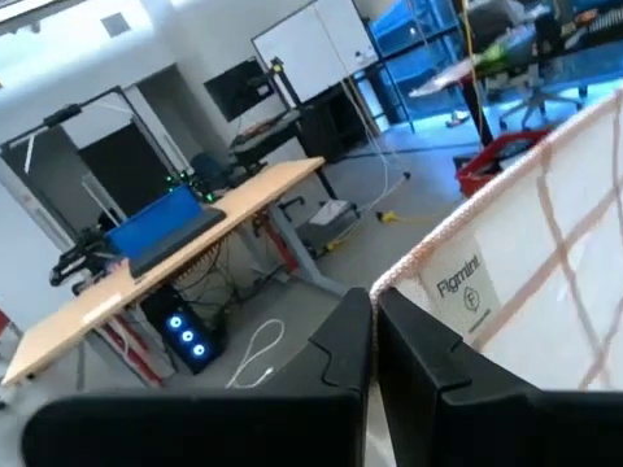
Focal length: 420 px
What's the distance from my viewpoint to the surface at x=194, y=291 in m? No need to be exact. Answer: 3.4
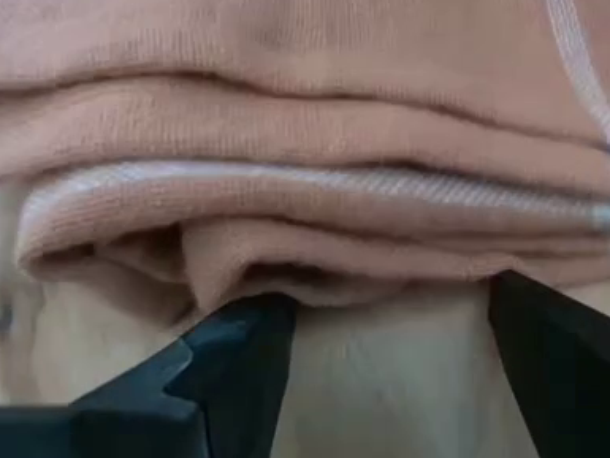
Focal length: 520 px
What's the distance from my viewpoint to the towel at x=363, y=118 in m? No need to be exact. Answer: 0.1
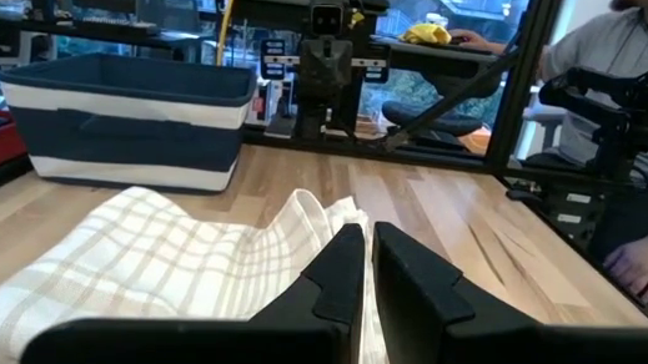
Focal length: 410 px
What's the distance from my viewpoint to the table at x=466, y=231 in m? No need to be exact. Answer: 0.6
